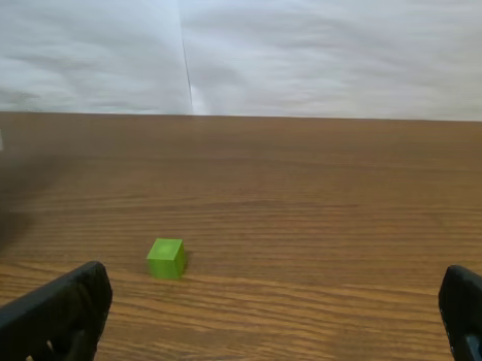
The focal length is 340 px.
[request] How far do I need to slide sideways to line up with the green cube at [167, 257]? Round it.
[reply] Best guess: 10 centimeters to the left.
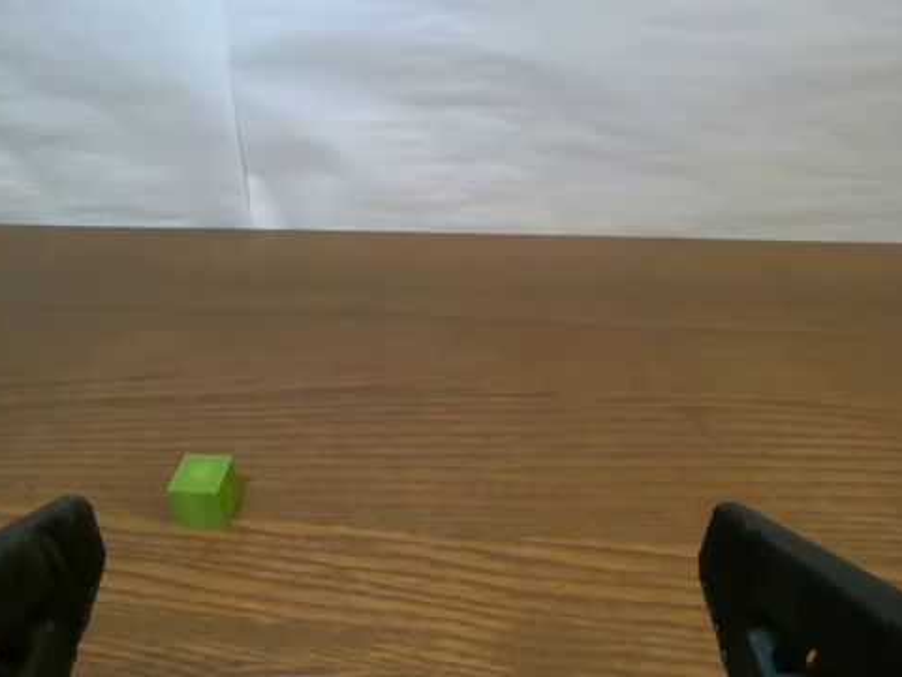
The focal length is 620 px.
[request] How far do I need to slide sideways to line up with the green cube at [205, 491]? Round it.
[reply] Best guess: 10 centimeters to the left.
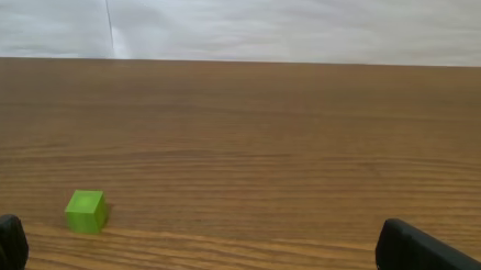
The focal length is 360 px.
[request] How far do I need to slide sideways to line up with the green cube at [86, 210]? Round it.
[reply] Best guess: 10 centimeters to the left.
